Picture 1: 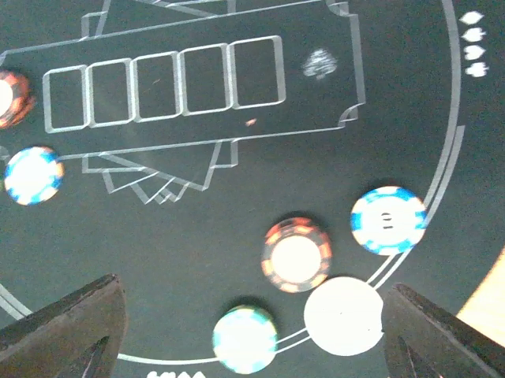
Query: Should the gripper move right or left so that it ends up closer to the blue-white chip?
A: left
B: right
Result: B
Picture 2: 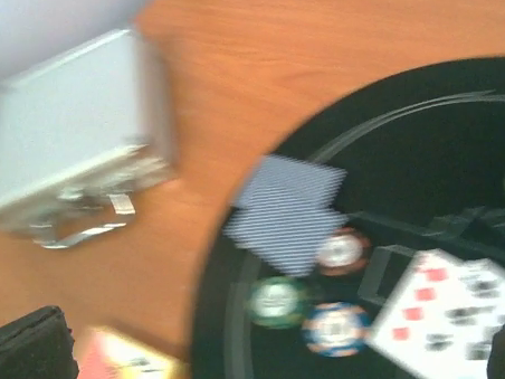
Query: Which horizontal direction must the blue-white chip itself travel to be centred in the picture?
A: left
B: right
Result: A
